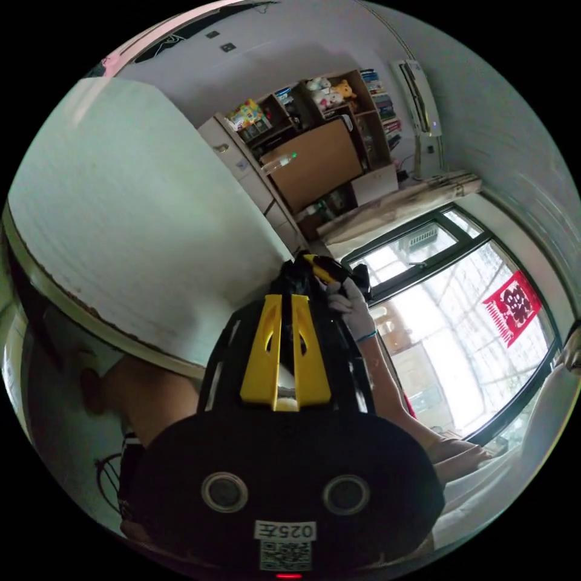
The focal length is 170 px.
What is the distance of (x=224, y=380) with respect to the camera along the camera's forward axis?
6.4cm

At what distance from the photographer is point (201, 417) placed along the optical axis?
4.6cm

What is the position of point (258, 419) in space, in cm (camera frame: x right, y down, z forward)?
(-1.2, 4.1, 4.7)

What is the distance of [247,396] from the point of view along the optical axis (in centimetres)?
6.0

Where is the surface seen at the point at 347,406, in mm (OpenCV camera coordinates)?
(21, 43, 55)

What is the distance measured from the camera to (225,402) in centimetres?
5.6

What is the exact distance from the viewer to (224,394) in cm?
5.9

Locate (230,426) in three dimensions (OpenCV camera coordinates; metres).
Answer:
(-0.021, 0.044, 0.044)

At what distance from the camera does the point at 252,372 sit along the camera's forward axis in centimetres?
6.9

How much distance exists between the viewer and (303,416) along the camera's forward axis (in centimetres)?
4.8

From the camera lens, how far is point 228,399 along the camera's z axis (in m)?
0.058

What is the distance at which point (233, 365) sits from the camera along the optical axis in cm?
7.1
